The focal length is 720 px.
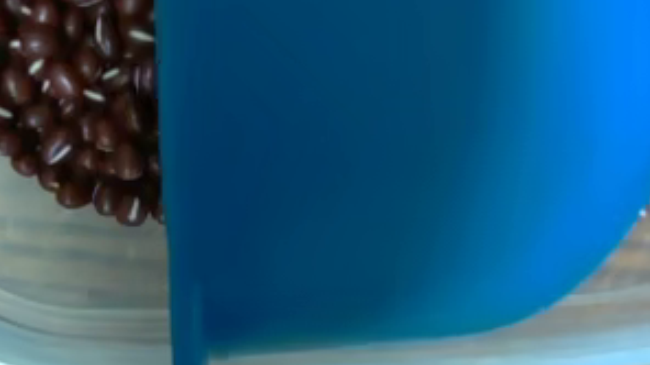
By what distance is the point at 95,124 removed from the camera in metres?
0.129

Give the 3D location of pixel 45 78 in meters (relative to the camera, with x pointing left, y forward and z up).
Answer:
(0.051, 0.126, 0.019)

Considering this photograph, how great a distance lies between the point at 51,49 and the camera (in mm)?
125

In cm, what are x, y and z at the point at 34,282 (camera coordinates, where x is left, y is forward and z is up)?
(7.0, 16.2, -2.4)

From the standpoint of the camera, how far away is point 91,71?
0.128m

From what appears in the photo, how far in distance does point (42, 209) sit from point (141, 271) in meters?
0.028

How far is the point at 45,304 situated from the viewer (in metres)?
0.165

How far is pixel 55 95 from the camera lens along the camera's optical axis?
12.7 cm

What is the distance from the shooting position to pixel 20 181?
0.156 meters

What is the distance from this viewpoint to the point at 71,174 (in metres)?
0.132

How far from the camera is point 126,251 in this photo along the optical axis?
16.6 centimetres

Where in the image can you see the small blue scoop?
[427, 97]
